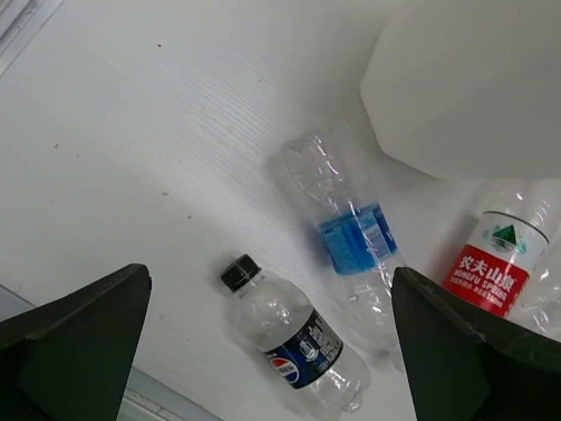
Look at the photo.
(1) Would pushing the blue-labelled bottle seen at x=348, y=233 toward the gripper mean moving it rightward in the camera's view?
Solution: No
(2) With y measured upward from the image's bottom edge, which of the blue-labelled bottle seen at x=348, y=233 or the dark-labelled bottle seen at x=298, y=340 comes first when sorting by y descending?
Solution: The blue-labelled bottle
